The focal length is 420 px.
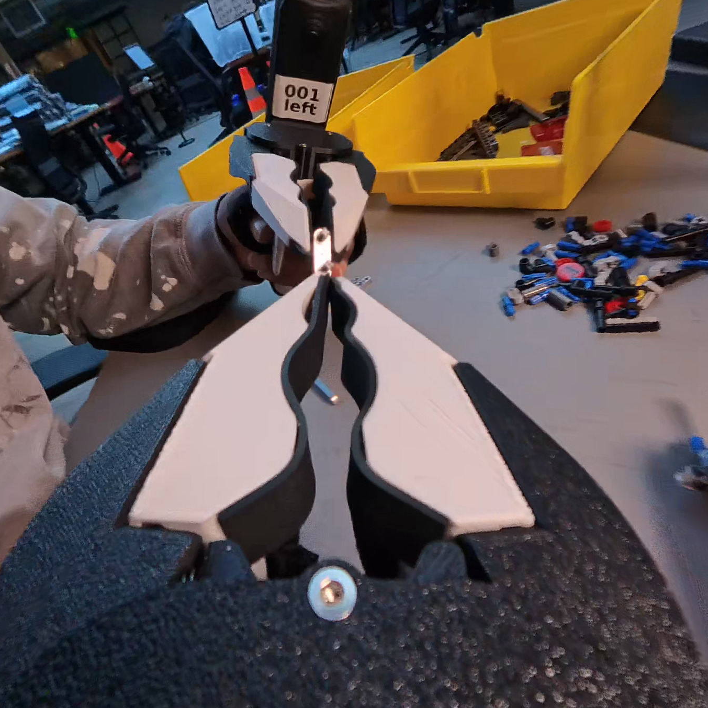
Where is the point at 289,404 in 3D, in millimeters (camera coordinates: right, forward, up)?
(-13, 85, -10)

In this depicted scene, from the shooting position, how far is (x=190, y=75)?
313.7 centimetres

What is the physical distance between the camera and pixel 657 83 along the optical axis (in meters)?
0.440

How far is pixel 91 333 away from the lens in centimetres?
39.8

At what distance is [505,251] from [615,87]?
6.32 inches

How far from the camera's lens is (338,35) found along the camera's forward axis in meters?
0.244

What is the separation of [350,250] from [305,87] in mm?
114

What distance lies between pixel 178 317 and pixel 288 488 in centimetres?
36.5

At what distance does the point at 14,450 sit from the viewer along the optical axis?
0.285 meters

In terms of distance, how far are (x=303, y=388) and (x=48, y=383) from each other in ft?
1.687

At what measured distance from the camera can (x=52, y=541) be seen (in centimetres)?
6.1

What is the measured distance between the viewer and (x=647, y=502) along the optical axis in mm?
188

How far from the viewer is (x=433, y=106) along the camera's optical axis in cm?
48.3

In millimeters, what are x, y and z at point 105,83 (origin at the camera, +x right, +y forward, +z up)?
(-2899, 4503, 3140)

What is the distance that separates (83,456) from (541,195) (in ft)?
1.398

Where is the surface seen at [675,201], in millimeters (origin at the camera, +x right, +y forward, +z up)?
(235, 317, 114)

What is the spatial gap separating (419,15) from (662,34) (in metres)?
4.327

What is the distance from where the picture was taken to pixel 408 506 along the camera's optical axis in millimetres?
69
